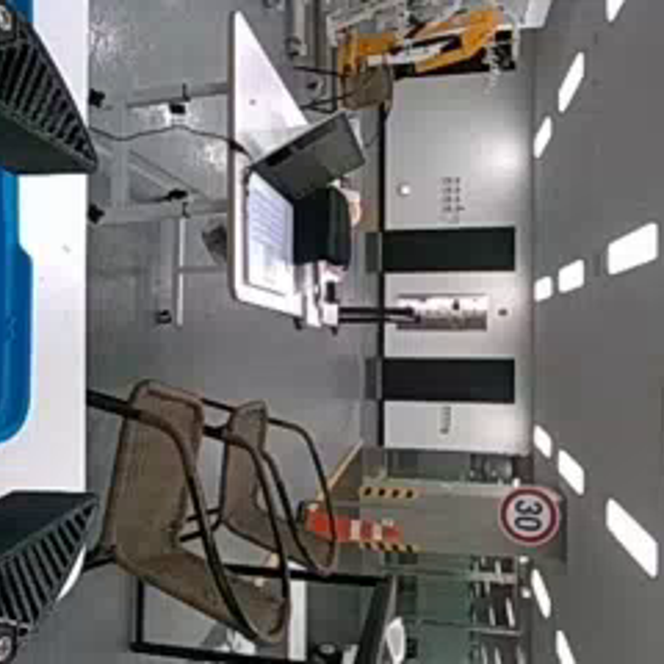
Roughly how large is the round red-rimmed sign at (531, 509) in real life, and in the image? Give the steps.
True size ≈ 46.1 cm
Edge pixels: (531, 488), (531, 546)
Size in the image = 546 − 488 = 58 px
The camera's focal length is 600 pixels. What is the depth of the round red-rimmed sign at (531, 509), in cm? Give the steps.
Distance = focal length × true size ÷ size in the image = 600 × 46.1 ÷ 58 = 476.9 cm
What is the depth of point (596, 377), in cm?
615.2
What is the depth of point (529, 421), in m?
9.372
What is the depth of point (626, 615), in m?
5.179
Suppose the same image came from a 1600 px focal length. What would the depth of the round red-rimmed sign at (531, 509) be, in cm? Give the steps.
Distance = focal length × true size ÷ size in the image = 1600 × 46.1 ÷ 58 = 1271.7 cm
